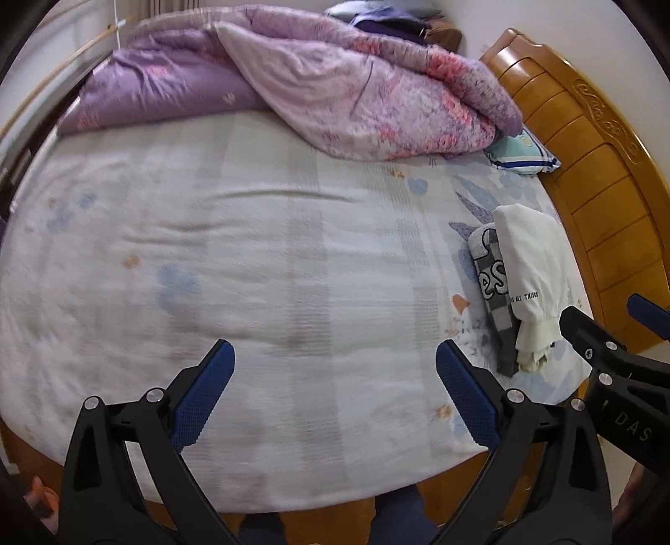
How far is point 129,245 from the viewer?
388mm

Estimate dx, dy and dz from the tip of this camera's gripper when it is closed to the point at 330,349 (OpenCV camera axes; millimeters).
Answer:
(-7, 100, 289)

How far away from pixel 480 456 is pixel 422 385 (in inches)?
10.03

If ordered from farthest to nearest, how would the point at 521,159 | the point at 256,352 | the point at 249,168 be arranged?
the point at 521,159 > the point at 249,168 > the point at 256,352

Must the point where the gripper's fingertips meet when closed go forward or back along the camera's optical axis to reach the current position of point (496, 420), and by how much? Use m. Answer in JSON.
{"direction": "back", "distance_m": 0.063}

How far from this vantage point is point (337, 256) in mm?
492

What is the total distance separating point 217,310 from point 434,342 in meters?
0.409

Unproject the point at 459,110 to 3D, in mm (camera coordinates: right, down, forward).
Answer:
(381, -488, 612)

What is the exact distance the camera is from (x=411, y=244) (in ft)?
1.801

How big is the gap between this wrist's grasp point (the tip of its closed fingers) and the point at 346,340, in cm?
31.5

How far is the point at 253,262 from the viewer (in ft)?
1.461

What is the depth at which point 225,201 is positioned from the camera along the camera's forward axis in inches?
18.87

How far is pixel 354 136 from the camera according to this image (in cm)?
57.8

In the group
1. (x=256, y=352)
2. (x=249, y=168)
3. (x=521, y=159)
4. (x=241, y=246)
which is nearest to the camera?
(x=256, y=352)

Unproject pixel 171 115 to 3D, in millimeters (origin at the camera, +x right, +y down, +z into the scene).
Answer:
(-465, -437, 518)

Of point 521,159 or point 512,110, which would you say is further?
point 521,159

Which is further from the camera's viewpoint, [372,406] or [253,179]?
[253,179]

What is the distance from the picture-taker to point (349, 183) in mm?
575

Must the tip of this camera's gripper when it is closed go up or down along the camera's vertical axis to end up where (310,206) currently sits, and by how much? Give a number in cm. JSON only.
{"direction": "up", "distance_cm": 16.6}

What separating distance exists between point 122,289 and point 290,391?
0.363 meters

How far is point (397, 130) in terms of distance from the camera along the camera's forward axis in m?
0.587

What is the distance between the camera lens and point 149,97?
46.6cm

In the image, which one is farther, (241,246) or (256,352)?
(241,246)

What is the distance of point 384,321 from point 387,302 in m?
0.038

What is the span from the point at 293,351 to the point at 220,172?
1.341 ft

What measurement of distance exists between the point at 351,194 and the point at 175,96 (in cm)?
58.4

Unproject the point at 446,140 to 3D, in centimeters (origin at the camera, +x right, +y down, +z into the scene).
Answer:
(32.2, -37.5, 62.5)
